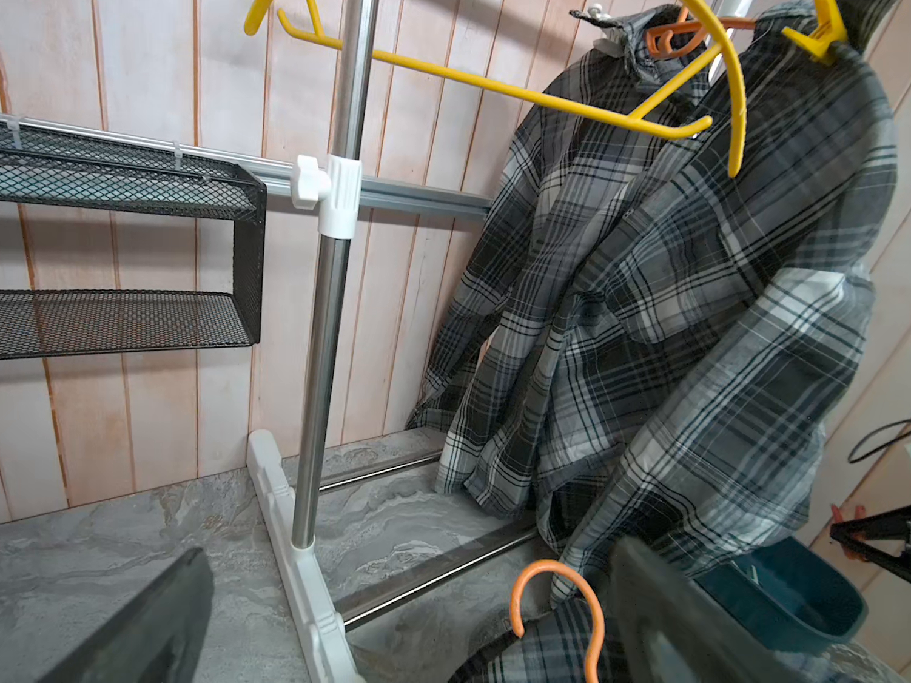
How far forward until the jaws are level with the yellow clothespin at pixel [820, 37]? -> ~25.2 cm
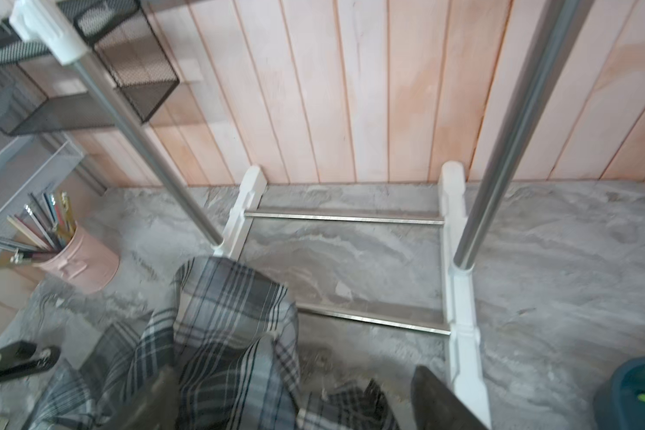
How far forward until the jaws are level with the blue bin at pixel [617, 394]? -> ~11.3 cm
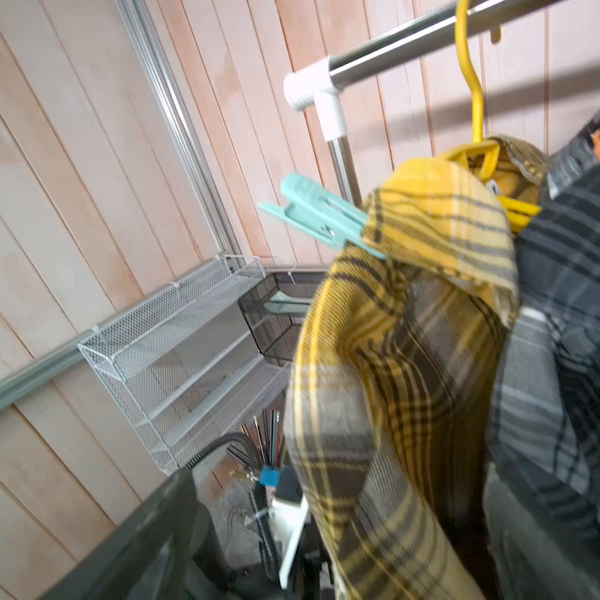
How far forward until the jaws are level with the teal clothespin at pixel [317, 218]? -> ~10.3 cm
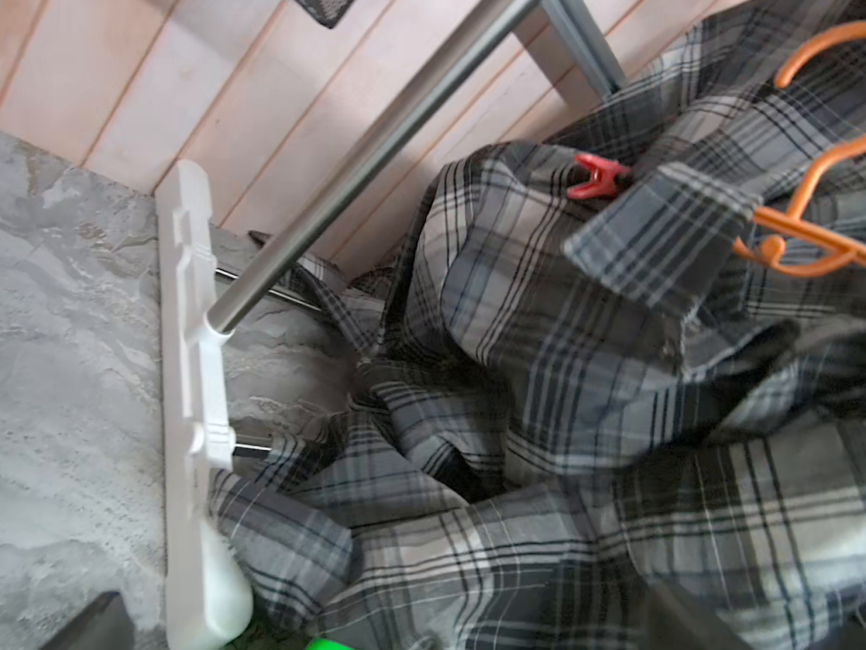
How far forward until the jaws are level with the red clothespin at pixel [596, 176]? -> ~28.2 cm
